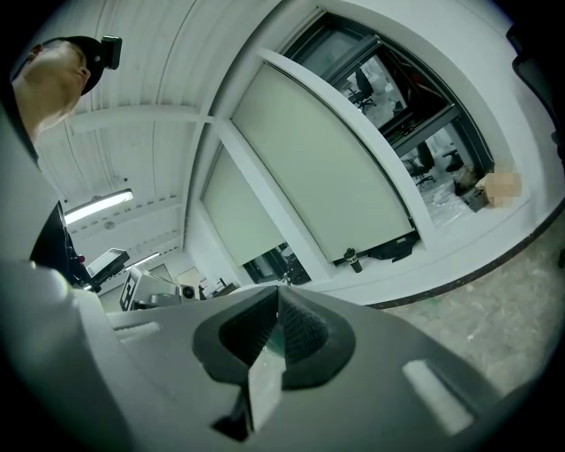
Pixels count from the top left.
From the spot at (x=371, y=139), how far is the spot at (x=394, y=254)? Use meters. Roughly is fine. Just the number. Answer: 0.75
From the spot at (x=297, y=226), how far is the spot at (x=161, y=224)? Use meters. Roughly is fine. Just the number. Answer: 3.38
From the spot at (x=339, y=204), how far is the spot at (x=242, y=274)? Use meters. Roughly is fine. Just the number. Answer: 2.11
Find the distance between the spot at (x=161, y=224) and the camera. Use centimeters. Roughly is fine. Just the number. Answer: 257
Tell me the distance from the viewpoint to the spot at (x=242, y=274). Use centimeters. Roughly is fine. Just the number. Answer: 230
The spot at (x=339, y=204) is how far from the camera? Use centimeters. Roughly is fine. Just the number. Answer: 93
